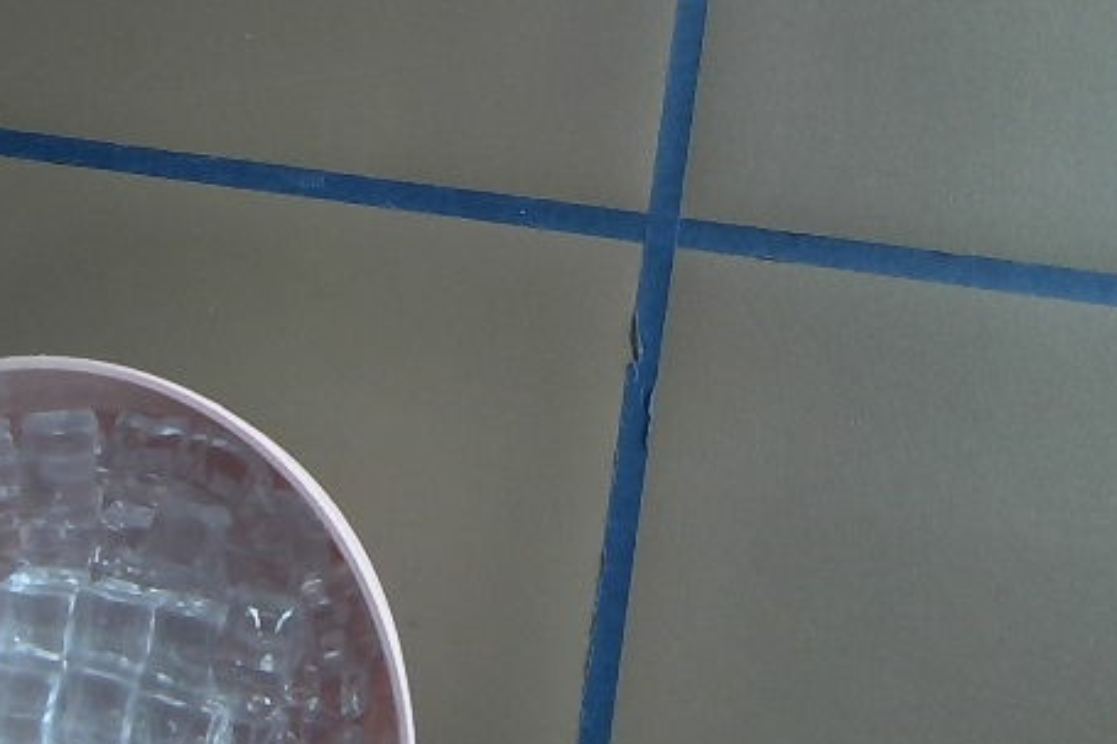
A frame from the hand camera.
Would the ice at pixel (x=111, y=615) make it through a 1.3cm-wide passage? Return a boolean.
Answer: False
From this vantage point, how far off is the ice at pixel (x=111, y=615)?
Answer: Approx. 33.1cm
